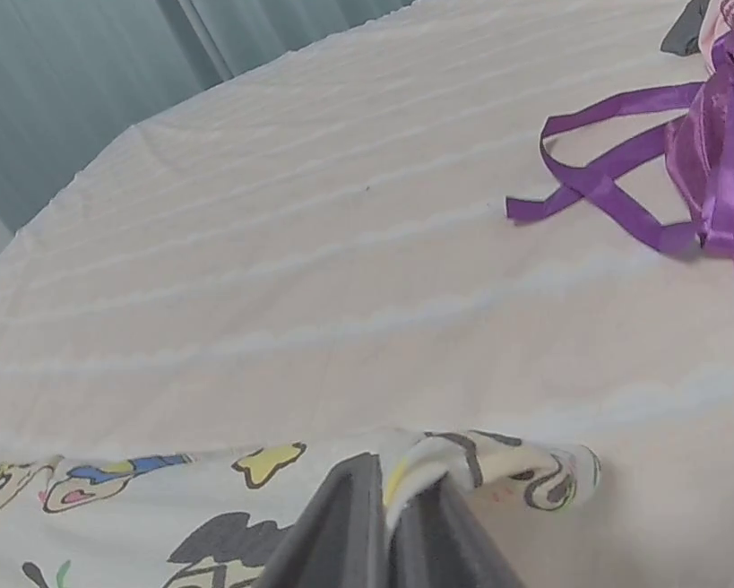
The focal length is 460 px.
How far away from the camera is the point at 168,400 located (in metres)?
0.28

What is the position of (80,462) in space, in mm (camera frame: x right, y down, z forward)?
(-175, 108, 256)

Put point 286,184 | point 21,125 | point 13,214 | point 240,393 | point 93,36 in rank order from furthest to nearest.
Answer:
point 13,214 → point 21,125 → point 93,36 → point 286,184 → point 240,393

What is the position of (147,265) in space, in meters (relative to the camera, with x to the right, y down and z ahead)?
(-0.217, -0.023, 0.433)

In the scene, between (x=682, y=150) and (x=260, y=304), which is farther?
(x=260, y=304)

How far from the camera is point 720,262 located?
178mm

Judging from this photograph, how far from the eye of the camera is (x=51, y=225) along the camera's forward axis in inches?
30.32

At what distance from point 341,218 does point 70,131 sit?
5.877 ft

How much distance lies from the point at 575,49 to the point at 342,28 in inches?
40.68

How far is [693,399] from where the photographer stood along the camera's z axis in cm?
14.9

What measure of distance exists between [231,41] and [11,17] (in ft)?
3.02

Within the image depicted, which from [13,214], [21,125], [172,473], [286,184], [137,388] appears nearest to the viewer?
[172,473]

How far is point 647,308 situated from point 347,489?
0.16 m

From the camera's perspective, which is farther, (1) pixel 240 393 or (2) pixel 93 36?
(2) pixel 93 36

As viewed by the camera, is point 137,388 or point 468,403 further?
point 137,388

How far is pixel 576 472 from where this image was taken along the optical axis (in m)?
0.14

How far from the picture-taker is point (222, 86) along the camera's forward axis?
1.06 meters

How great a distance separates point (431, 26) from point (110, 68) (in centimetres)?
128.3

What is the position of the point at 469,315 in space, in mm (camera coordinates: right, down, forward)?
(49, 11, 222)

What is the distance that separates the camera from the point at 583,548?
0.14 meters

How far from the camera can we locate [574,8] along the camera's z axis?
488 millimetres

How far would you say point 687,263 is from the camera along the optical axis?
18.7 cm

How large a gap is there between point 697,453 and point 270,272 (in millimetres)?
277
